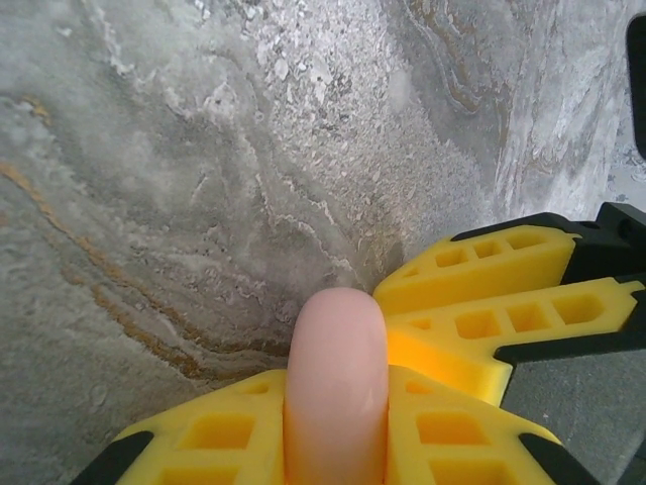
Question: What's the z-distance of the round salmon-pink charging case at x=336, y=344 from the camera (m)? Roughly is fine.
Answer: 0.07

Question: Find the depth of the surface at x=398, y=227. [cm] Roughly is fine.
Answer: 14

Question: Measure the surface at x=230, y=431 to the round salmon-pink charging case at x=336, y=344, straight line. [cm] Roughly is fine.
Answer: 2

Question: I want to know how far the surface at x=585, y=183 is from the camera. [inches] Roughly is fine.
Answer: 15

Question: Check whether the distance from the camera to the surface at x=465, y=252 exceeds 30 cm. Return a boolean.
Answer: False

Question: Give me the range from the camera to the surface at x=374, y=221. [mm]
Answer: 126

